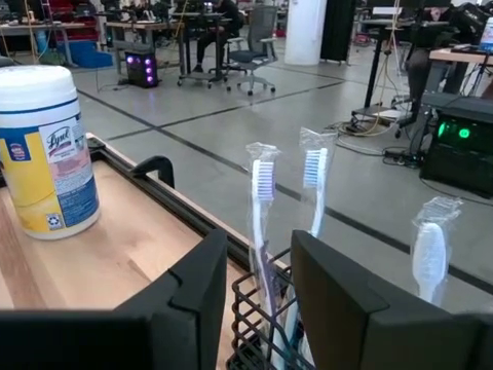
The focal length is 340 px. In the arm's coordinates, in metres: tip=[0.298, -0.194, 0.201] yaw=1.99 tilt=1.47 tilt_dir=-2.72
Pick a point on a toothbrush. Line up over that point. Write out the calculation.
Toothbrush: at (428, 258)
Going straight down, the gripper lands: below the image
Gap right in the image: about 0.097 m
Gap up in the image: about 0.053 m
Image right, in the arm's axes = (cos(yaw), sin(yaw)) = (cos(1.99), sin(1.99)) = (-0.407, 0.913)
Image up, in the arm's axes = (-sin(yaw), cos(yaw)) = (-0.913, -0.407)
Move = gap right * image right + gap up * image up = 0.097 * (-0.407, 0.913) + 0.053 * (-0.913, -0.407) = (-0.088, 0.067) m
Goal = tip + move = (0.298, -0.194) + (-0.088, 0.067) = (0.210, -0.127) m
Distance to move = sqrt((-0.088)^2 + 0.067^2) = 0.111 m
Lined up to begin with (within 0.02 m)? 0.111 >= 0.02, so no
